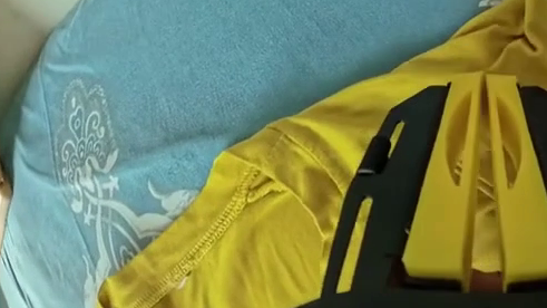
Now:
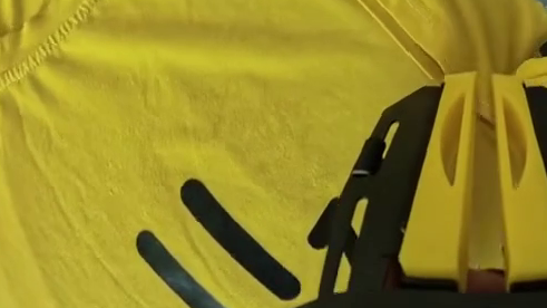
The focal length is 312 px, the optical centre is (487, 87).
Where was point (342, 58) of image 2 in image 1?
out of view
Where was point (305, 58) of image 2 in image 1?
out of view
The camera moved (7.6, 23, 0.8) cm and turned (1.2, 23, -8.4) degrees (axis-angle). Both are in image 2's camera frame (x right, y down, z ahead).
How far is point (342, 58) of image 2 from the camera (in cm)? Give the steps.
In image 1: out of view, so can't triangulate
Estimated depth ≈ 20.1 cm
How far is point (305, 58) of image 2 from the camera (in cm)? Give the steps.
In image 1: out of view, so can't triangulate
Estimated depth ≈ 18.5 cm
